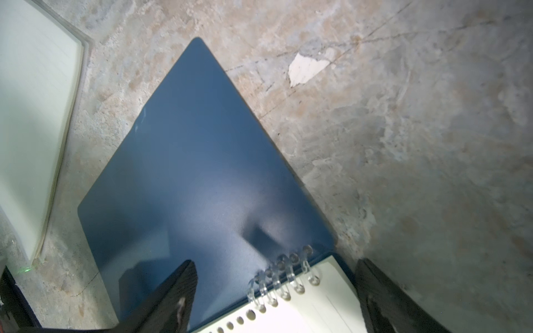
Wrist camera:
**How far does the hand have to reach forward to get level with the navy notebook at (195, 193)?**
4.6 cm

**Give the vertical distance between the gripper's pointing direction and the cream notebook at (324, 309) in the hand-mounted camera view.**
2.4 cm down

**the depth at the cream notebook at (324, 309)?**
10.2 cm

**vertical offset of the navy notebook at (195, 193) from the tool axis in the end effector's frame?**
1.3 cm up

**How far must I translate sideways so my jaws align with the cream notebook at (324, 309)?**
3.0 cm right

